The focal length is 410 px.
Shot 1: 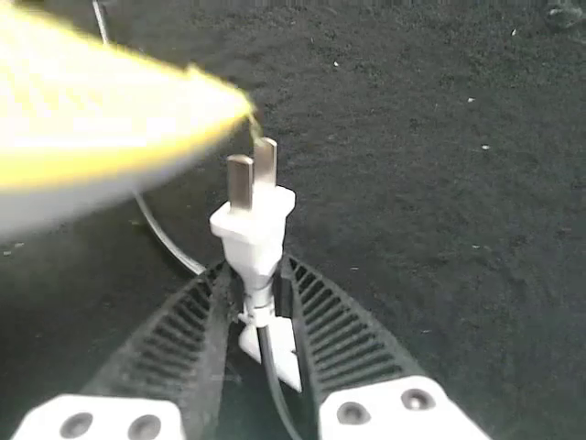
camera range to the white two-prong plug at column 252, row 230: 4.0 inches
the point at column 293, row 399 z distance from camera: 5.9 inches
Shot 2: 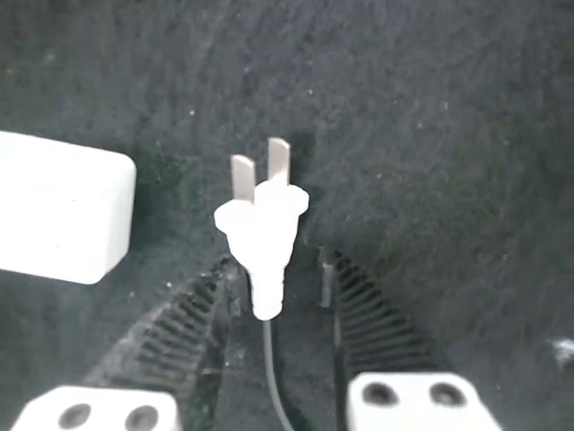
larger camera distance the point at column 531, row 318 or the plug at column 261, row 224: the point at column 531, row 318
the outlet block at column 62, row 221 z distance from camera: 3.7 inches
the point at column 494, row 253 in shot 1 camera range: 6.8 inches
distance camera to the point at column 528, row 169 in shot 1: 7.2 inches
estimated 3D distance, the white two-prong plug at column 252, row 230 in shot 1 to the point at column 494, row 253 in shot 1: 4.7 inches
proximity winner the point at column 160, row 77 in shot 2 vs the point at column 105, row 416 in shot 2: the point at column 105, row 416 in shot 2
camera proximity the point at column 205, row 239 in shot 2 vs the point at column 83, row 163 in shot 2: the point at column 83, row 163 in shot 2
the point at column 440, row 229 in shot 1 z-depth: 6.8 inches
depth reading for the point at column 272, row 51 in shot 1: 6.9 inches
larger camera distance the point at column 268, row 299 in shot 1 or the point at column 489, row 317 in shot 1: the point at column 489, row 317 in shot 1
